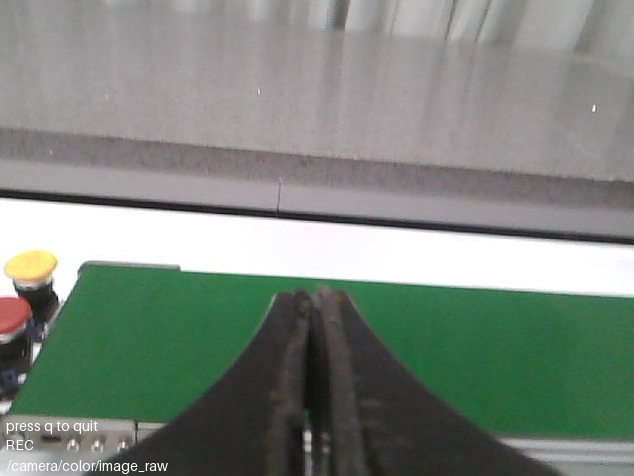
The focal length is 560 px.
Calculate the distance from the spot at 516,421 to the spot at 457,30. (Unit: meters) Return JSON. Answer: {"estimate_m": 0.961}
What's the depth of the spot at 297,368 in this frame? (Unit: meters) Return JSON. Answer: {"estimate_m": 0.088}
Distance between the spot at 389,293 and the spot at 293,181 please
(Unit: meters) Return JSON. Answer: {"estimate_m": 0.217}
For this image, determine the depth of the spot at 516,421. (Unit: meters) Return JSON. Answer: {"estimate_m": 0.373}
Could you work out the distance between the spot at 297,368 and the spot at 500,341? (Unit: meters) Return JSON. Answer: {"estimate_m": 0.378}
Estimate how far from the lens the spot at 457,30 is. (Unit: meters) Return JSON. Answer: {"estimate_m": 1.144}
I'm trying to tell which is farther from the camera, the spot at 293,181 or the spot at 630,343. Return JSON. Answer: {"estimate": "spot at 293,181"}
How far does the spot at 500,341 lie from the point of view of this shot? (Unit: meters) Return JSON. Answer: {"estimate_m": 0.434}
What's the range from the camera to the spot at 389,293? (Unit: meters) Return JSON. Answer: {"estimate_m": 0.467}
